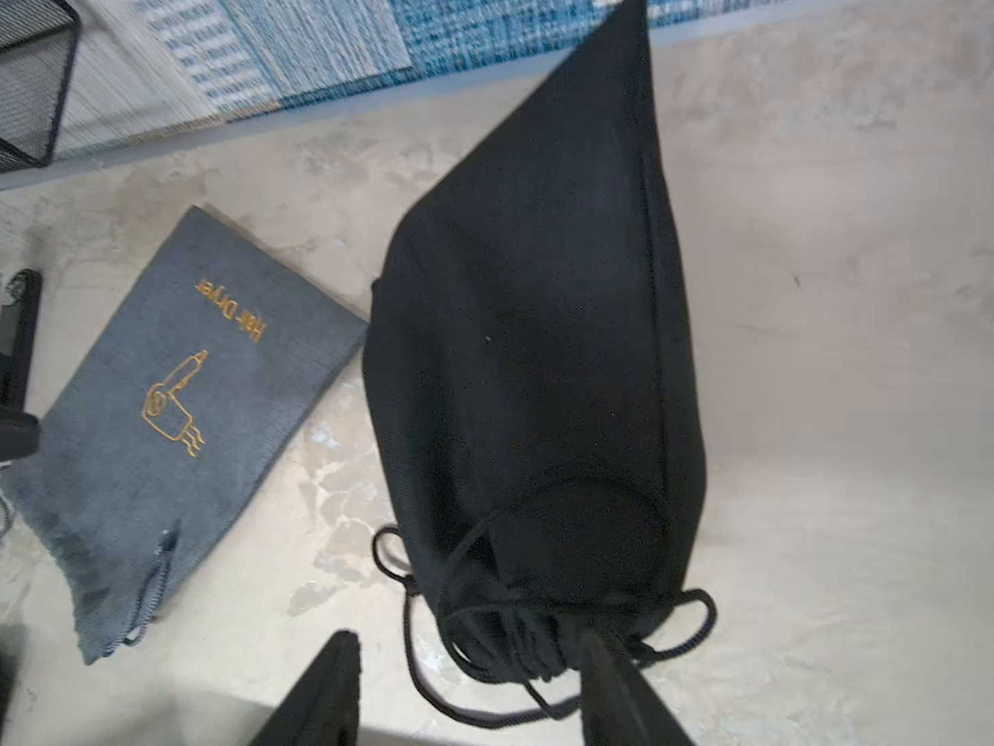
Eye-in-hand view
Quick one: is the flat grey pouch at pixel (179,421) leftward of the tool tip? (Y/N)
Y.

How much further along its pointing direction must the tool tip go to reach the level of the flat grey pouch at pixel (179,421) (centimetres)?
The flat grey pouch at pixel (179,421): 22.5 centimetres.

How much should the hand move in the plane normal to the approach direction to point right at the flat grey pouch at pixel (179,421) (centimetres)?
Go 21.3 centimetres to the left and 7.2 centimetres down.

